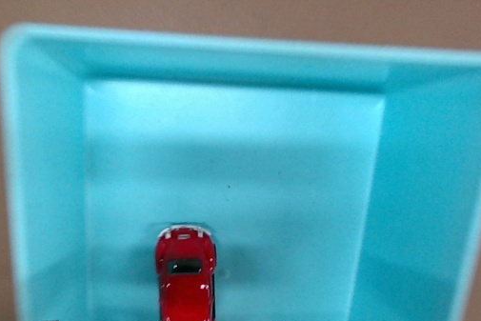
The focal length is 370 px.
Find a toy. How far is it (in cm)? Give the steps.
Position in the image: (186, 292)
Edge pixels: (159, 292), (214, 292)
Apparent size = 214 - 159 = 55 px
Real size ≈ 3.9 cm
Depth = focal length * real size / apparent size = 370 * 3.9 / 55 = 26.2 cm
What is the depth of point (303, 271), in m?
0.303
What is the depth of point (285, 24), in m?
0.255
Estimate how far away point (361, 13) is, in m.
0.255
